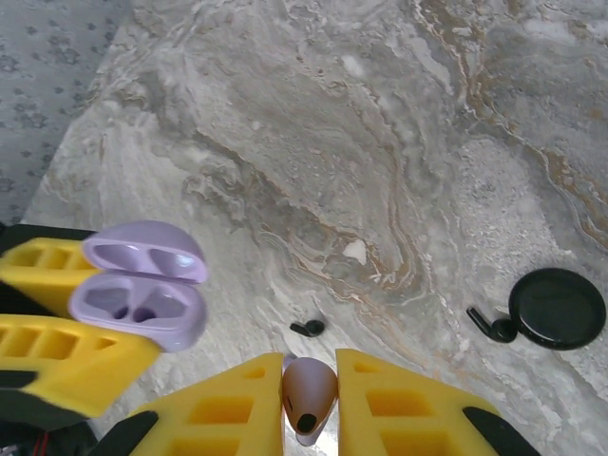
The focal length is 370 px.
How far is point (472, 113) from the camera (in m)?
0.29
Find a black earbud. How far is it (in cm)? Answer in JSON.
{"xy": [501, 332], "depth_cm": 23.6}
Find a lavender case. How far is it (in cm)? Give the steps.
Location: (144, 294)
Edge pixels: (132, 332), (157, 221)
Apparent size = sqrt((157 - 132)^2 + (332 - 221)^2) = 114 px
Real size ≈ 4.1 cm
Depth = focal length * real size / apparent size = 370 * 4.1 / 114 = 13.3 cm
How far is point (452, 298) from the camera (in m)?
0.26
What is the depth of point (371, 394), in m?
0.07
